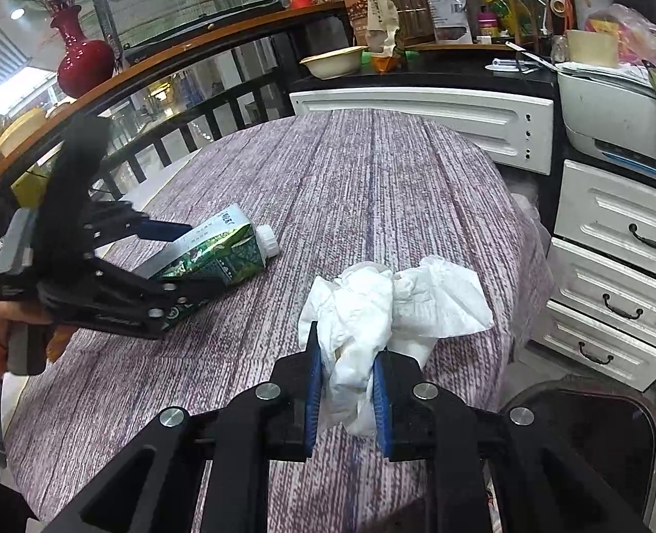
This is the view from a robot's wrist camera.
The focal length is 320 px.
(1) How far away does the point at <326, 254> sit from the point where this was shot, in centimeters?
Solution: 24.9
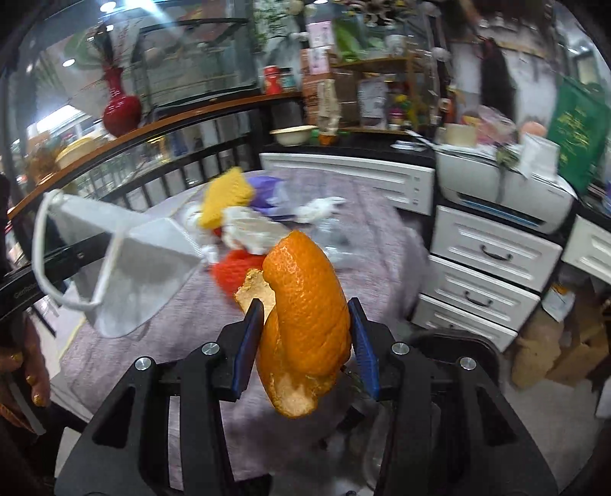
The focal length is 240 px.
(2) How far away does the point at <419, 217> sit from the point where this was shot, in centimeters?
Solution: 67.5
